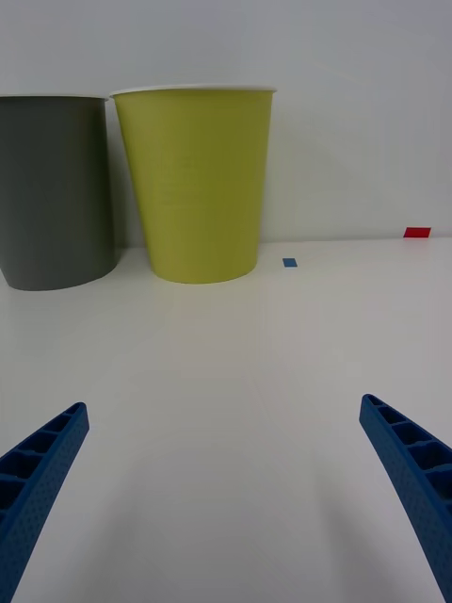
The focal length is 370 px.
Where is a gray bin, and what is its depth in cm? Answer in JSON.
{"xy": [56, 208], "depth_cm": 45.2}
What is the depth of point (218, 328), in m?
0.393
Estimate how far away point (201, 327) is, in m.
0.397
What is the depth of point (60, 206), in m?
0.454
